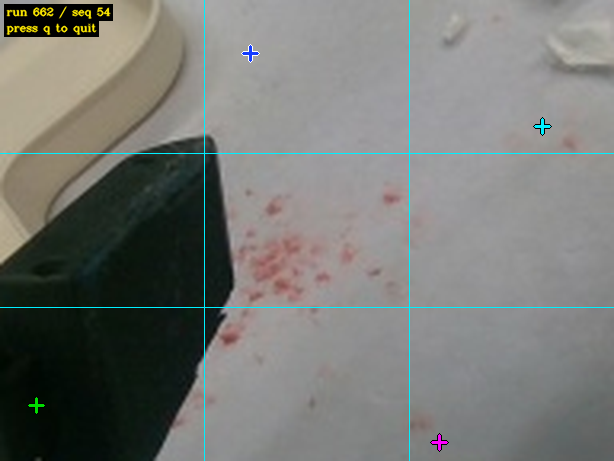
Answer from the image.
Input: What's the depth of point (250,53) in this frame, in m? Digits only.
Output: 0.231
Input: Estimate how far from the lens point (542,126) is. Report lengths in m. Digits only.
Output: 0.166
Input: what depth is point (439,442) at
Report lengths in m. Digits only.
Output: 0.135
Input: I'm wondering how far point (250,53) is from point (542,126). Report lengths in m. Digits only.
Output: 0.104
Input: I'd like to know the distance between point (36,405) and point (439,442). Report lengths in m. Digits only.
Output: 0.081
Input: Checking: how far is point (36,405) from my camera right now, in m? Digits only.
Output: 0.078
